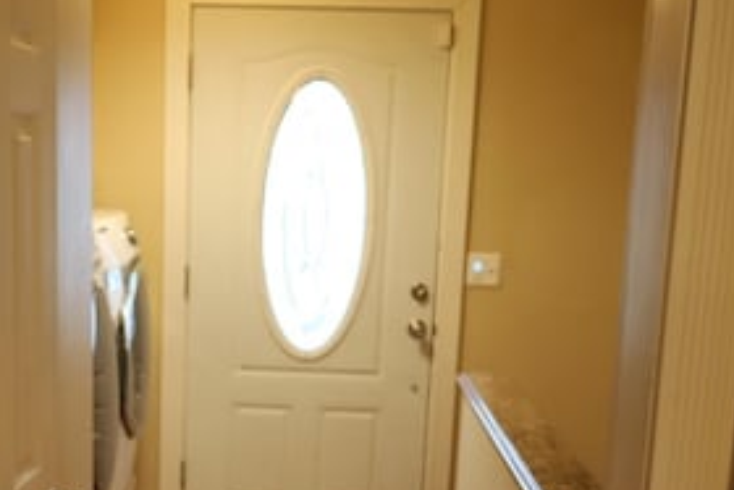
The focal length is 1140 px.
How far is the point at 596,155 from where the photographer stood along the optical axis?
4.36m

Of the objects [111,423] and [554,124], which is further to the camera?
[554,124]

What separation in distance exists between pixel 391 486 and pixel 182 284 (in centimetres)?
114

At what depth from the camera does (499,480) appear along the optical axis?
2784 millimetres

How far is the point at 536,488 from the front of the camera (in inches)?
89.5

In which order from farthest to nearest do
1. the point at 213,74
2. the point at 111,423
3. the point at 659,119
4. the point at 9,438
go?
1. the point at 213,74
2. the point at 111,423
3. the point at 9,438
4. the point at 659,119

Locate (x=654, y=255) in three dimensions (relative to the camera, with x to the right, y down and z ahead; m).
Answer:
(0.33, 0.02, 1.36)

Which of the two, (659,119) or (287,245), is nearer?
(659,119)

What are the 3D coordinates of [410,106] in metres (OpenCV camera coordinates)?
(0.15, -0.50, 4.31)

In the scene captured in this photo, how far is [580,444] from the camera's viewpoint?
176 inches

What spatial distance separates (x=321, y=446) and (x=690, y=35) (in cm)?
332

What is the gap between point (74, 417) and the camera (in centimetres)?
247

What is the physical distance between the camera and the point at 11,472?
1.75 m

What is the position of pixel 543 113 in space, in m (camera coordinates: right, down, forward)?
(0.64, -0.47, 4.34)

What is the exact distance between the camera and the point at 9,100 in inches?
68.1

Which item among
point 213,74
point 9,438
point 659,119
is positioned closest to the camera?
point 659,119

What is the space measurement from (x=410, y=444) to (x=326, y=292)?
26.7 inches

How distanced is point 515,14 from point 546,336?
119 centimetres

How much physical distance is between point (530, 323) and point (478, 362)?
24 cm

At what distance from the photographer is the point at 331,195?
4374 millimetres

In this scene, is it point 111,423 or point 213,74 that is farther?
point 213,74

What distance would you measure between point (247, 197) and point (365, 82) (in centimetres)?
61

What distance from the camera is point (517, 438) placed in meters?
2.66
